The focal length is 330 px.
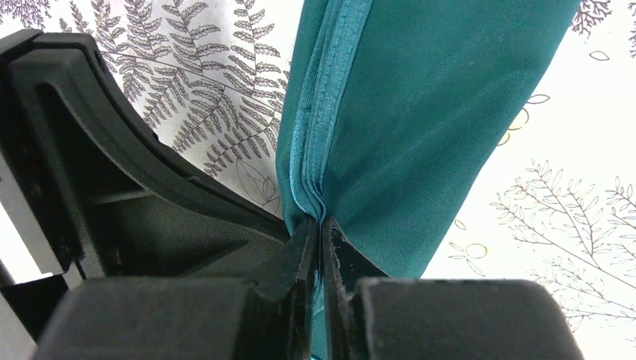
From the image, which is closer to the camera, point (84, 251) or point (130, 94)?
point (84, 251)

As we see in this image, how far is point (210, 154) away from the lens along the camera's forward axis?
160 millimetres

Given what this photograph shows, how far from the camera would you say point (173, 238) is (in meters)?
0.118

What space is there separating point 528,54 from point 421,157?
0.158ft

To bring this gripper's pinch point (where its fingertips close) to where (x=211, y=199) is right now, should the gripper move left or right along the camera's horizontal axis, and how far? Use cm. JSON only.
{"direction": "left", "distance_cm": 3.9}

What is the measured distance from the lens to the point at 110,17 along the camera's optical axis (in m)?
0.145

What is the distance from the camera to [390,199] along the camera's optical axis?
0.136m

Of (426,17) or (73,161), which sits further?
(426,17)

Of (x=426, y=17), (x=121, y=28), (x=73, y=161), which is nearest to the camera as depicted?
(x=73, y=161)

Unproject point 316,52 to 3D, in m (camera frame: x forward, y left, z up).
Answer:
(0.119, 0.002, 0.048)

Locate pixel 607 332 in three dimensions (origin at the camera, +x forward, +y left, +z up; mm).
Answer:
(138, -123, -64)

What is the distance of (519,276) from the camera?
0.457ft

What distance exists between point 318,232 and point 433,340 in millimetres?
93

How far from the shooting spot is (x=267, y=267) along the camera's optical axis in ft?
0.285

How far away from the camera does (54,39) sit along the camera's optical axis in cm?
8.9

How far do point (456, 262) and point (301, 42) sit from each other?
0.114 metres

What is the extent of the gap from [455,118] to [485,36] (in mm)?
28

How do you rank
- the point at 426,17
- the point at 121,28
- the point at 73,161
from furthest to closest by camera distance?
the point at 121,28
the point at 426,17
the point at 73,161

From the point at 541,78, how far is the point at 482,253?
0.073 metres

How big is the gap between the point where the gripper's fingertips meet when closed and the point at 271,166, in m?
0.035

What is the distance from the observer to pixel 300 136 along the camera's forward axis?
0.130m

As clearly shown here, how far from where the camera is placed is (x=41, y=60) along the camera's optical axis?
72 mm

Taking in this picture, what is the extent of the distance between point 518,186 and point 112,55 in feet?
0.618

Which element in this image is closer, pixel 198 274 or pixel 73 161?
pixel 73 161

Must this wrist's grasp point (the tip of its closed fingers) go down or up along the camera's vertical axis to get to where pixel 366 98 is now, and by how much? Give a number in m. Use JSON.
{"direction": "up", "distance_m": 0.051}

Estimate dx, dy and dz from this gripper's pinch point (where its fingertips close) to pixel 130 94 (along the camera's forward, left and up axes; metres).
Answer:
(0.010, 0.093, 0.062)

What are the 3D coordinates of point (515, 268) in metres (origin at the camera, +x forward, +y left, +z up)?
(0.138, -0.084, -0.037)
